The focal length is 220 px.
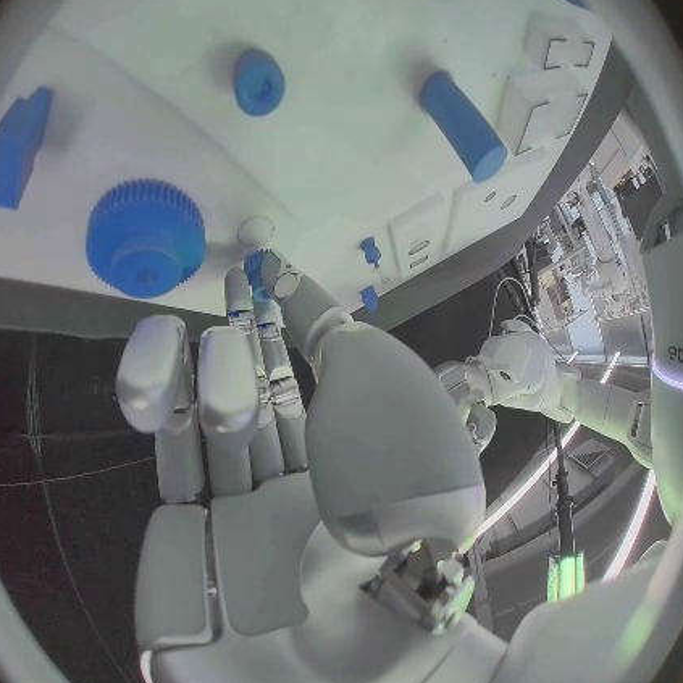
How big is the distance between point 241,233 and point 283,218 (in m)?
0.03

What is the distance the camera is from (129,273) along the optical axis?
6.7 cm

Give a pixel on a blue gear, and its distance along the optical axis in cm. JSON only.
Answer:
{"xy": [146, 238], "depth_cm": 6.3}

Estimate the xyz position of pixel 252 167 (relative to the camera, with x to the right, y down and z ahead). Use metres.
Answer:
(-0.036, -0.059, 0.075)

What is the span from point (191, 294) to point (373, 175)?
141mm

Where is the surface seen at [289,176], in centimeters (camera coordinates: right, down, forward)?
(-2.3, -6.1, 8.8)

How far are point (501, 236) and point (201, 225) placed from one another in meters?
0.43

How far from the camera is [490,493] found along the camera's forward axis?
1002 millimetres

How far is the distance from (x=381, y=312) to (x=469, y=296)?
49.7cm

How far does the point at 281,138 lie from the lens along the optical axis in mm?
68

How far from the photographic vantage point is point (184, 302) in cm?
13.9

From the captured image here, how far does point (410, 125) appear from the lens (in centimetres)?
8.2

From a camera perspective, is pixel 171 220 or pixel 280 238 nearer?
pixel 171 220

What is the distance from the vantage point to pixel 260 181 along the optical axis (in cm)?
8.4

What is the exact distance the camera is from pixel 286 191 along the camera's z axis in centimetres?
9.5

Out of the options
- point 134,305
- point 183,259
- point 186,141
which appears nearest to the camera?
point 186,141

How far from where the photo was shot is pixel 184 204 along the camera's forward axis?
73 millimetres

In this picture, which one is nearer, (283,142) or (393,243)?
(283,142)
